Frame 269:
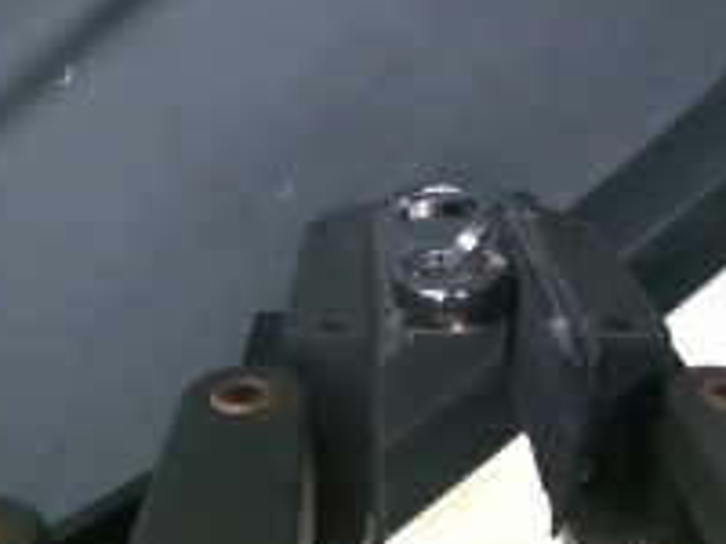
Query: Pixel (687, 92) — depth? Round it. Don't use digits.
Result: Seventeen centimetres.
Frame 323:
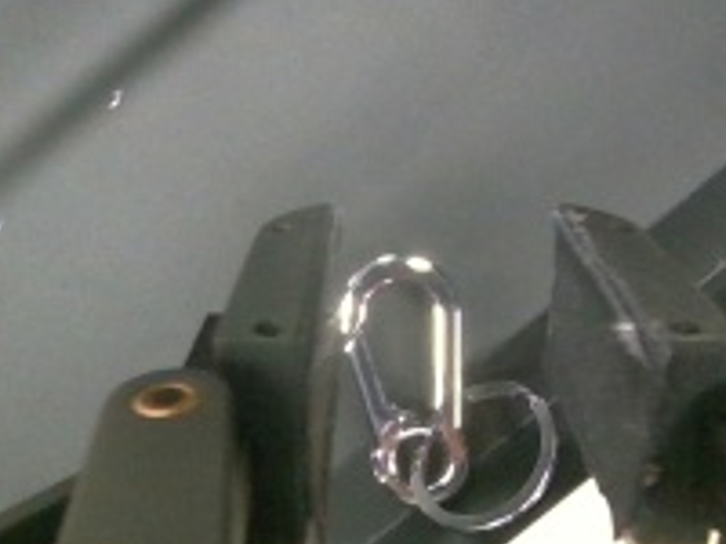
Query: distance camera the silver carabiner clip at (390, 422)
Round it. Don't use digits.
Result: Sixteen centimetres.
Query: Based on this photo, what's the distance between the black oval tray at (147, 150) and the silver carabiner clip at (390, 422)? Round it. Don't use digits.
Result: Seven centimetres.
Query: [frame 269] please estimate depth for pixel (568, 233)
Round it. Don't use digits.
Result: Ten centimetres.
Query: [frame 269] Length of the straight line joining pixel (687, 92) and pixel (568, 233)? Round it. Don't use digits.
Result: Nine centimetres.
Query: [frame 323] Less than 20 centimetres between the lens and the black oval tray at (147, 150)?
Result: Yes.
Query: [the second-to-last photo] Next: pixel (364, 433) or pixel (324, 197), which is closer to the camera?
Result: Pixel (364, 433).
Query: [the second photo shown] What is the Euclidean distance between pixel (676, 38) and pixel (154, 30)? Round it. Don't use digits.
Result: Ten centimetres.
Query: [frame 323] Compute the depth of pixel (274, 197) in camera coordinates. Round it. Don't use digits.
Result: Fifteen centimetres.
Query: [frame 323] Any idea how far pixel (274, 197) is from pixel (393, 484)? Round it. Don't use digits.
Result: Six centimetres.
